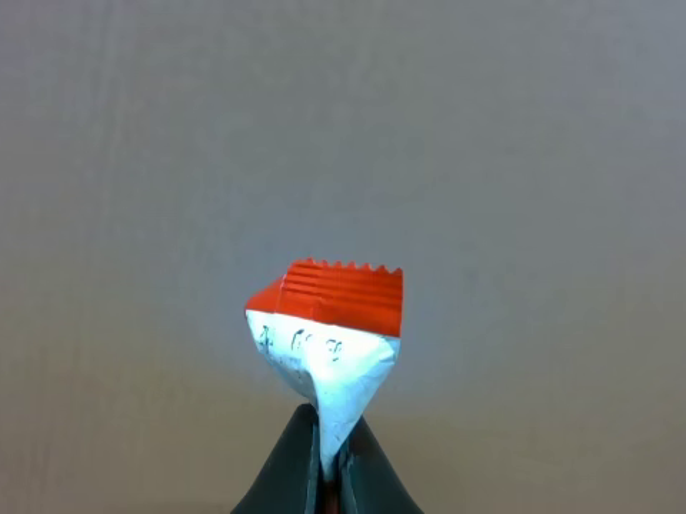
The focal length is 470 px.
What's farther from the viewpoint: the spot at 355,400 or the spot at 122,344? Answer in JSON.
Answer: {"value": "spot at 122,344"}
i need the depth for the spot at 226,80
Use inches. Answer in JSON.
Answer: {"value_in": 6.7}
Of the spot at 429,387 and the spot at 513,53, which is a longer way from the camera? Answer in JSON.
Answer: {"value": "spot at 429,387"}
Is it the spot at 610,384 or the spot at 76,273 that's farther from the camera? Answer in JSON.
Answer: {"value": "spot at 610,384"}
